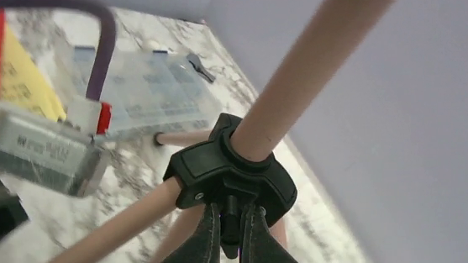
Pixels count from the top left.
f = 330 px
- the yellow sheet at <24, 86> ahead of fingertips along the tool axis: 27 centimeters.
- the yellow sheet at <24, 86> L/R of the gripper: Left.
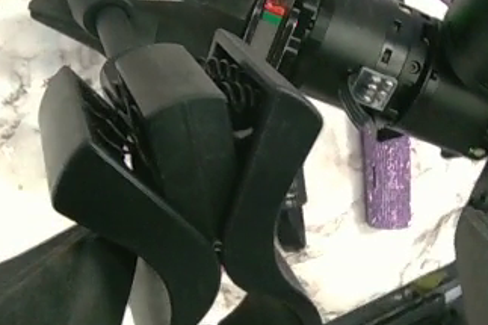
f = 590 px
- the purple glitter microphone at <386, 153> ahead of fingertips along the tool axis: 23 centimeters.
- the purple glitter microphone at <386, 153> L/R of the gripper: Right.
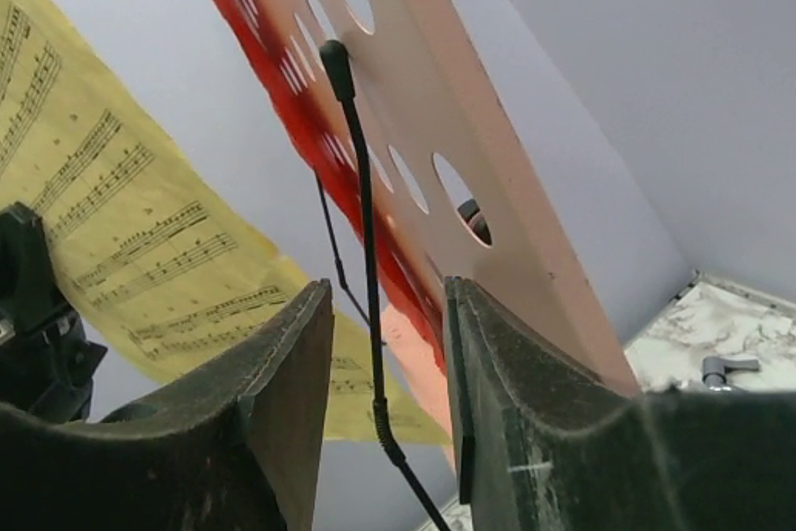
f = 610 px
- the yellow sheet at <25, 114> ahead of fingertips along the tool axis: 10 centimeters.
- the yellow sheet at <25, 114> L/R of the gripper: Left.
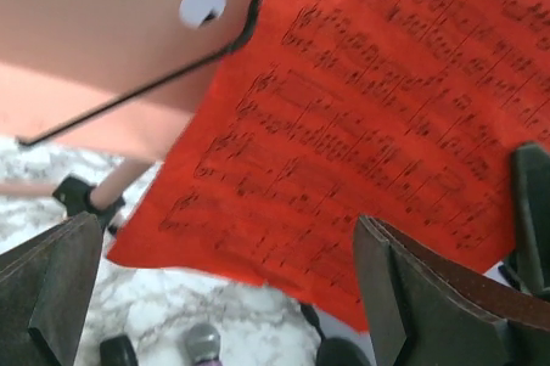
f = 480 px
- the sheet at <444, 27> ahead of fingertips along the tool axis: 10 centimeters.
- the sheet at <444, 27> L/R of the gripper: Right.
